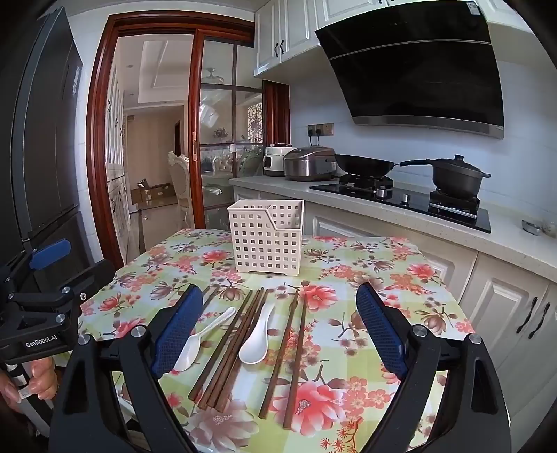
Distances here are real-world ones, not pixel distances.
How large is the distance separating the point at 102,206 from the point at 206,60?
137.3cm

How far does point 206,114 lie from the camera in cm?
143.6

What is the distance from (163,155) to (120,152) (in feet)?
9.148

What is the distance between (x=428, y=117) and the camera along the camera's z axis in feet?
2.532

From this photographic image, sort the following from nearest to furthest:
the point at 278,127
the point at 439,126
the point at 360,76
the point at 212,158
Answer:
the point at 439,126
the point at 360,76
the point at 212,158
the point at 278,127

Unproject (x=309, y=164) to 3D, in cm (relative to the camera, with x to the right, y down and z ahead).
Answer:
(17.4, -39.2, 123.1)

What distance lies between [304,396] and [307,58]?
1545mm

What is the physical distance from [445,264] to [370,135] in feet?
3.231

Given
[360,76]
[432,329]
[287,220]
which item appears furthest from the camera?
[360,76]

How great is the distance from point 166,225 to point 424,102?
356.0 cm

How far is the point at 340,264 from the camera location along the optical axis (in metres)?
0.502

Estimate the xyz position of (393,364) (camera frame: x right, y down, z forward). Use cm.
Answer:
(4.7, 5.5, 6.6)

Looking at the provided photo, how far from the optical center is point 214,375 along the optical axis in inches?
8.72

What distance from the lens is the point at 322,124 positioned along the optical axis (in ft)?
4.813

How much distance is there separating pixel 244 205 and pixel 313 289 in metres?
0.245

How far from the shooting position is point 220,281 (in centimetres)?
44.3

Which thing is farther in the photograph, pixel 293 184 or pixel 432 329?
pixel 293 184

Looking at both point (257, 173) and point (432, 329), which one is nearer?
point (432, 329)

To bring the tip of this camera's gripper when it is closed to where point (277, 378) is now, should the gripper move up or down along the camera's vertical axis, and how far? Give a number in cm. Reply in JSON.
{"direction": "down", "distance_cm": 15.0}

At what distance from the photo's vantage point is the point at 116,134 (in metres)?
2.047

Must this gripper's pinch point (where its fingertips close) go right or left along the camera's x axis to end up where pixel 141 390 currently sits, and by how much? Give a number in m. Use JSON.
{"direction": "left", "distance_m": 0.046}

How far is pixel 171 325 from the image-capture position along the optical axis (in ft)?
0.258

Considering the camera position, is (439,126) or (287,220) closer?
(287,220)

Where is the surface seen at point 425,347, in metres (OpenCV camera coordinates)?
(0.056, 0.045, 0.059)

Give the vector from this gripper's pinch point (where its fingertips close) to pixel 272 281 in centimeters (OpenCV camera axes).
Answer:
(-1.7, 6.9, 31.3)

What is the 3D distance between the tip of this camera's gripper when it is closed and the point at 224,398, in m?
0.187

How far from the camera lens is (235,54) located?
1371 millimetres
